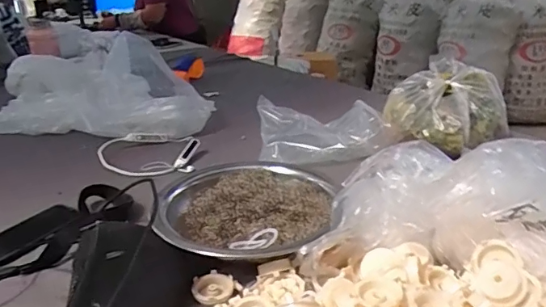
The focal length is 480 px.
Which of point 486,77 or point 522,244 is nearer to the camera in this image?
point 522,244

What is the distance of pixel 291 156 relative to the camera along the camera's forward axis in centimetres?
105.8

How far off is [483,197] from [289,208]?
1.001ft

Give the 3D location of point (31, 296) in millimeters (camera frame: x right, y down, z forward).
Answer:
(-329, 195, 657)

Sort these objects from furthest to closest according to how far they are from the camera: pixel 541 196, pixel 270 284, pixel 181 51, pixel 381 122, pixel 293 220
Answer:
pixel 181 51, pixel 381 122, pixel 293 220, pixel 270 284, pixel 541 196

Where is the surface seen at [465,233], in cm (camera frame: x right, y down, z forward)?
(26.1, 10.9, 64.3)

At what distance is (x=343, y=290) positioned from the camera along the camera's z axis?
1.832 ft

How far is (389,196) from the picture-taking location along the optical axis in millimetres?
666

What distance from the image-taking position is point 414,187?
25.09 inches

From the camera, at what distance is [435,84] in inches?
42.03

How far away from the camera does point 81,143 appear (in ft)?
4.20

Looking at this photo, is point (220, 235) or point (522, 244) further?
point (220, 235)

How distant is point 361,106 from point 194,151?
0.42 m

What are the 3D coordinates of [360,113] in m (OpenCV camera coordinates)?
(0.218, -0.100, 1.183)

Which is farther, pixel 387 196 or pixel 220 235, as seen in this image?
pixel 220 235

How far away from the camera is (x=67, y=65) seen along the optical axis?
1.47 metres

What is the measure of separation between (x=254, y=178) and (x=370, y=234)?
25.8 cm

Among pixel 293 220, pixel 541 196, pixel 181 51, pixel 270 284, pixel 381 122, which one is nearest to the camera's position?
pixel 541 196

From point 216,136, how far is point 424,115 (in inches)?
19.58

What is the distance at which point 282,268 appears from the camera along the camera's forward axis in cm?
65.2

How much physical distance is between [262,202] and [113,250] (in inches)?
9.19

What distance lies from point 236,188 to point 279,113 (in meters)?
0.35

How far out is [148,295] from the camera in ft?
1.90
